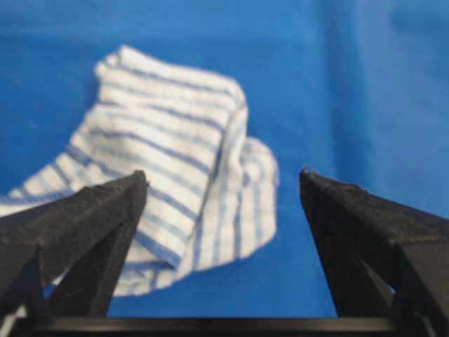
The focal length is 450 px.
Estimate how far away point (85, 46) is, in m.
0.351
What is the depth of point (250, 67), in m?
0.343
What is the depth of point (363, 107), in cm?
33.3
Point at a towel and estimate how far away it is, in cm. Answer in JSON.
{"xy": [176, 161], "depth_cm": 30.6}
